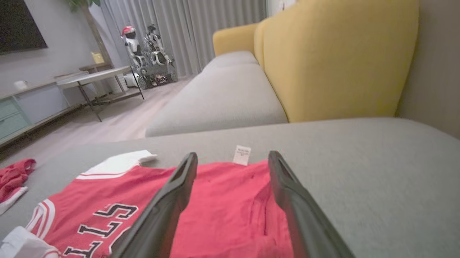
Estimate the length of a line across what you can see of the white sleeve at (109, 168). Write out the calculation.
Actual size ≈ 17.3 cm
Edge pixels: (76, 178), (156, 155)
Size in the image = √((156 − 76)² + (178 − 155)²) = 83 px
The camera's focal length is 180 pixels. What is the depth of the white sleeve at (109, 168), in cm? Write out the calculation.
Depth = focal length × actual size ÷ size in the image = 180 × 17.3 ÷ 83 = 37.5 cm
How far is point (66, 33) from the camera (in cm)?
243.9
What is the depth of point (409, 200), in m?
0.22
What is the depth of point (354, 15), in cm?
40.7
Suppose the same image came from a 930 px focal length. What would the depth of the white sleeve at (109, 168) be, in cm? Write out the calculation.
Depth = focal length × actual size ÷ size in the image = 930 × 17.3 ÷ 83 = 193.8 cm
